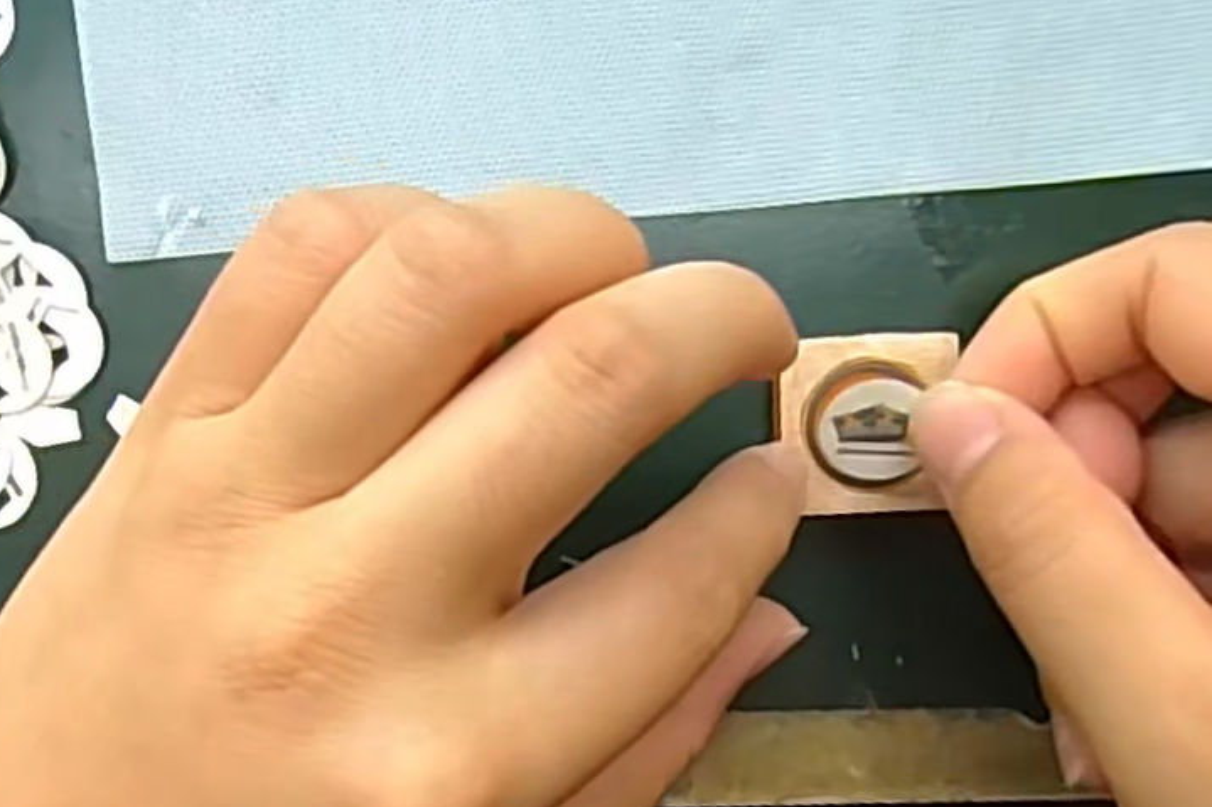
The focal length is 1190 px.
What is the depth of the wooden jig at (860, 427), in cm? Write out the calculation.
Edge pixels: (779, 377), (949, 377)
Real size ≈ 2.7 cm
Size in pixels = 949 − 779 = 170 px
Depth = focal length × real size ÷ size in pixels = 1190 × 2.7 ÷ 170 = 18.9 cm
